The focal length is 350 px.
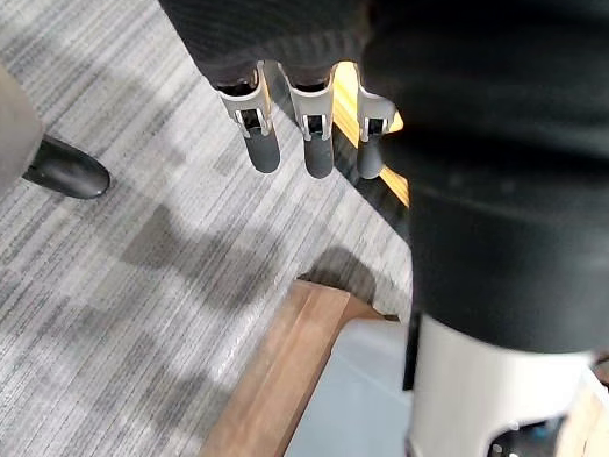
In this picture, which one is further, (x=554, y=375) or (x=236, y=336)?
(x=236, y=336)

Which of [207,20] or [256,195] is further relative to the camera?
[256,195]

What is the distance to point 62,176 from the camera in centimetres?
49.3

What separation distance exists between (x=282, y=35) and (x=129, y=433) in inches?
26.00

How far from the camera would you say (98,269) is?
21.71 inches

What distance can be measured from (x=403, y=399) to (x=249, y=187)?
440mm

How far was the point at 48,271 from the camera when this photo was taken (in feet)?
1.718

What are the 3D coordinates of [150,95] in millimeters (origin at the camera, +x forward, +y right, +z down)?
(587, -244, -212)

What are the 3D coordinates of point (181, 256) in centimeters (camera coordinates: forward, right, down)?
(60.8, -20.3, 4.7)

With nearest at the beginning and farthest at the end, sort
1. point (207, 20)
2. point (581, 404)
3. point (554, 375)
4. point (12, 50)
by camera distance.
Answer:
point (554, 375), point (207, 20), point (581, 404), point (12, 50)

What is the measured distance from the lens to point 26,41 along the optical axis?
512 mm

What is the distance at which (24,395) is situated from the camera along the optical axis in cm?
51.1

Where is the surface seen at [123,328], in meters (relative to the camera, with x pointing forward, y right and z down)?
(0.565, -0.272, 0.152)

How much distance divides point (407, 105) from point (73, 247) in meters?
0.592

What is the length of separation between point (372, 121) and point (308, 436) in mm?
494

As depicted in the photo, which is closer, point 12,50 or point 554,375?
point 554,375

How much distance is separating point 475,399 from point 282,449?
1.767 ft

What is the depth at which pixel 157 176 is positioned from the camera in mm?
592

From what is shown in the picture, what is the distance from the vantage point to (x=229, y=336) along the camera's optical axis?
648 millimetres

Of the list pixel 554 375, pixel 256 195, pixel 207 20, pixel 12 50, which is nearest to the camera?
pixel 554 375

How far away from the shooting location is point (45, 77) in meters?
0.523

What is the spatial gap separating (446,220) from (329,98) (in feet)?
0.293

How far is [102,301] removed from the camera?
0.553m
